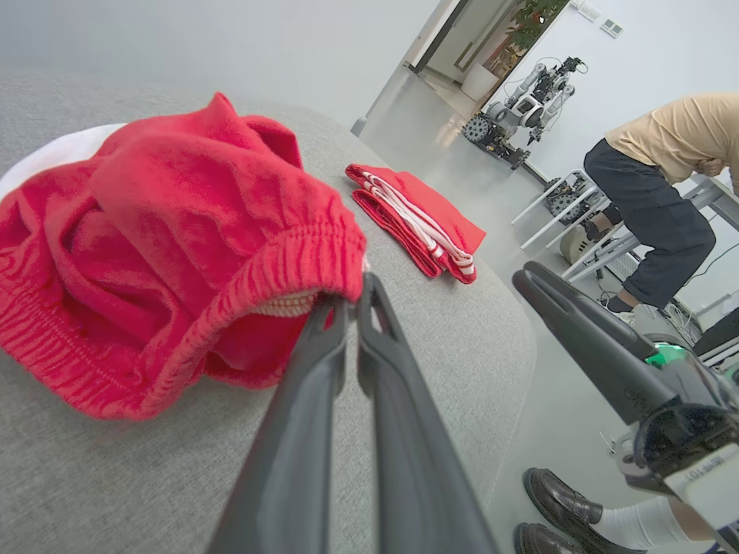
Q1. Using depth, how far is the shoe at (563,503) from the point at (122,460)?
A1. roughly 89.4 cm

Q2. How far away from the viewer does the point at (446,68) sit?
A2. roughly 431.8 cm

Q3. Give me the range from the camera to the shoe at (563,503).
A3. roughly 78.7 cm

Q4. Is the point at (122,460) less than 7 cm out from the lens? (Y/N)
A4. N

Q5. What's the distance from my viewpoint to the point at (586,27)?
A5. roughly 321.1 cm

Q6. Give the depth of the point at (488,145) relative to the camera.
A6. roughly 344.2 cm

